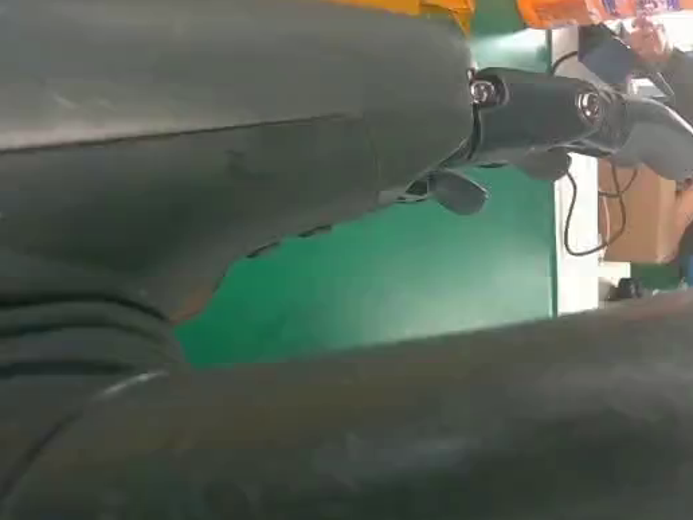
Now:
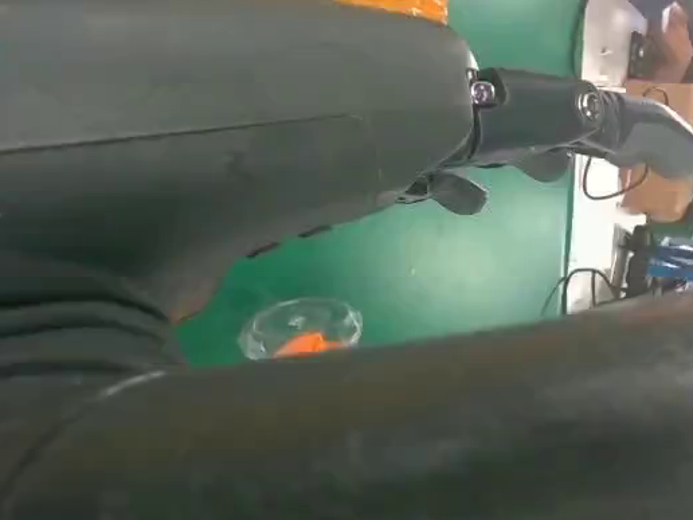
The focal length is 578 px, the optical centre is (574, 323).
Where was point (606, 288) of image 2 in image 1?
hidden
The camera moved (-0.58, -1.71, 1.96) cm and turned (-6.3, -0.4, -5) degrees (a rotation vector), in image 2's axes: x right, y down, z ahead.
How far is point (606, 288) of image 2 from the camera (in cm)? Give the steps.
In image 1: hidden, so can't triangulate
Estimated depth ≈ 105.1 cm
